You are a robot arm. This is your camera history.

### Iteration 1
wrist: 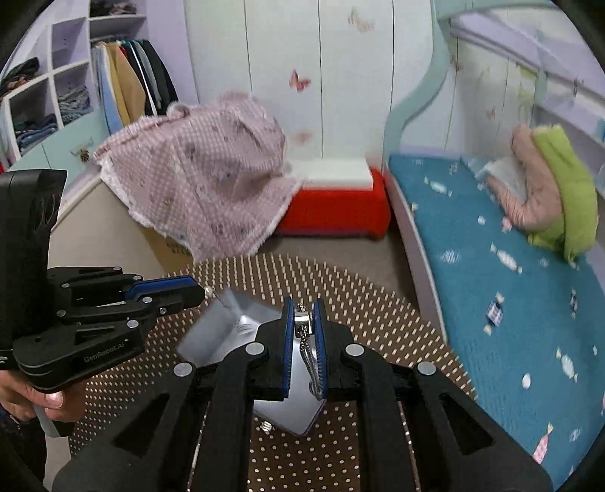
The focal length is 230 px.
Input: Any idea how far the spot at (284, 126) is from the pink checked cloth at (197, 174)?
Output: 75.4cm
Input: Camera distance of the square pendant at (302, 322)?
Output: 11.2cm

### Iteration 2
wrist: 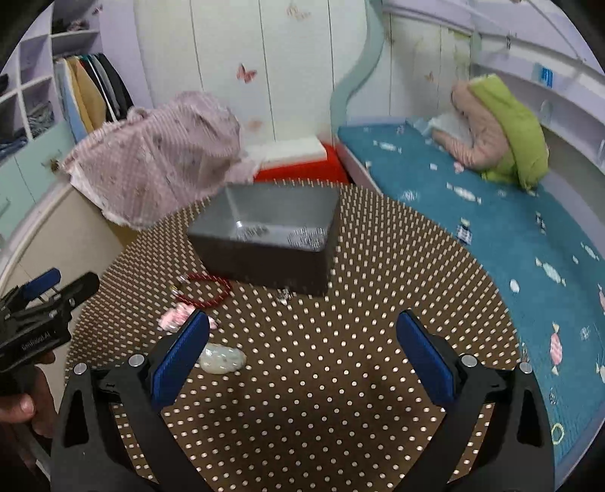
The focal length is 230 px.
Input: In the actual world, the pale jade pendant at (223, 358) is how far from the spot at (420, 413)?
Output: 17.3cm
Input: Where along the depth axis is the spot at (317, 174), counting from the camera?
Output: 124.4cm
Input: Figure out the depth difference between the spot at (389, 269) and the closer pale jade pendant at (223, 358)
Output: 6.0cm
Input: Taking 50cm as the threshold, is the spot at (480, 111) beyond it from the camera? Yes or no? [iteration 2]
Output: yes

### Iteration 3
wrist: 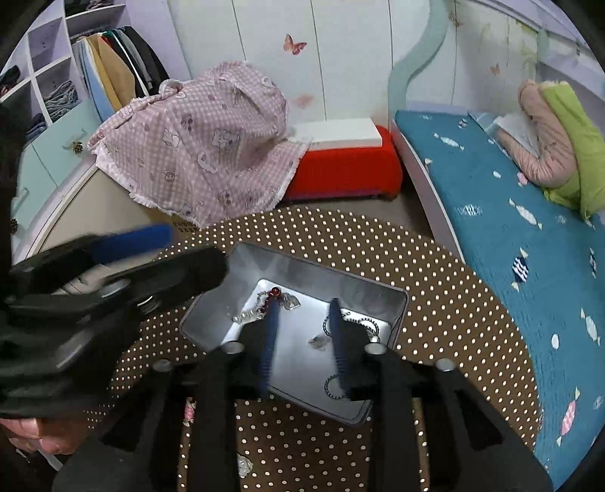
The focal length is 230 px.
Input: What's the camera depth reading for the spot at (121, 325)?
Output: 4.6cm
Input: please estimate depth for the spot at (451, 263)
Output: 21.7cm
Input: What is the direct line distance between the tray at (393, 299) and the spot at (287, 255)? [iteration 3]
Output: 8.4cm
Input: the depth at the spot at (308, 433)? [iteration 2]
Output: 13.6cm
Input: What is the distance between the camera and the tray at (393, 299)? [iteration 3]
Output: 15.3cm
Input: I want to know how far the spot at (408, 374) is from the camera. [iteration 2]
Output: 15.9cm
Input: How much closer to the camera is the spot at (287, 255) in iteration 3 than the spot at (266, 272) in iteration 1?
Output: 15.7cm
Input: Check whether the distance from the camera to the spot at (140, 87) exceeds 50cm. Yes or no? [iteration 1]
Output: yes
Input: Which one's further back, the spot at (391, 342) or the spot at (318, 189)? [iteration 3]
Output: the spot at (318, 189)
